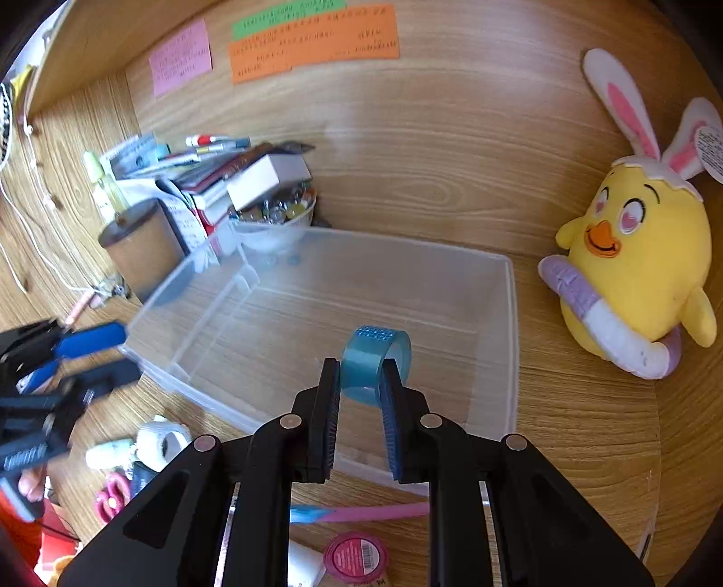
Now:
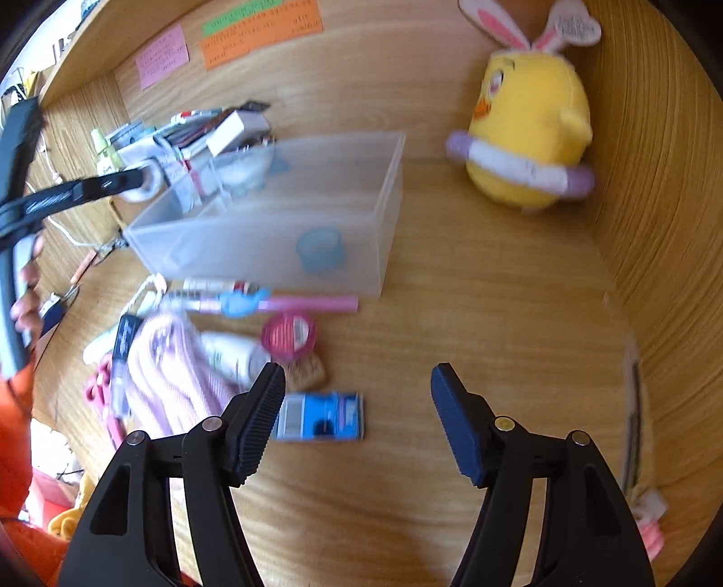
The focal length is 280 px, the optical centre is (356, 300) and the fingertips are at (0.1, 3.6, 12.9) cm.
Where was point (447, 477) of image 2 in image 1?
out of view
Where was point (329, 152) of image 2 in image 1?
[397, 248]
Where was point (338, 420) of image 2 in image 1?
out of view
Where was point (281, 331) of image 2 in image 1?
[348, 553]
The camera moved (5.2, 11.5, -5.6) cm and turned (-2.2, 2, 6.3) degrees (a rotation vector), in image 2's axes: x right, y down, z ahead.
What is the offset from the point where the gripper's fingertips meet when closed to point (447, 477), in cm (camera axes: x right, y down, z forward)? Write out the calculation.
Same point in image 1: out of view, so can't triangulate
Estimated depth: about 11.7 cm
Right of the camera: about 4.7 cm
Down from the camera: about 9.1 cm
Offset = (right, down, depth) - fingertips = (4.7, 9.1, 11.7) - (0.1, 3.6, 12.9) = (4.6, 5.5, -1.2) cm
Between the fingers? no
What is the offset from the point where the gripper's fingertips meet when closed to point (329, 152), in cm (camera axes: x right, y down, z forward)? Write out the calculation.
Same point in image 1: (397, 248)
Lens distortion: too large to triangulate
Estimated depth: about 26.8 cm
Right of the camera: about -2.8 cm
Down from the camera: about -15.8 cm
Offset = (right, down, depth) - fingertips = (-2.8, -15.8, 26.8) - (0.1, 3.6, 12.9) = (-2.9, -19.4, 13.9) cm
Between the fingers? no
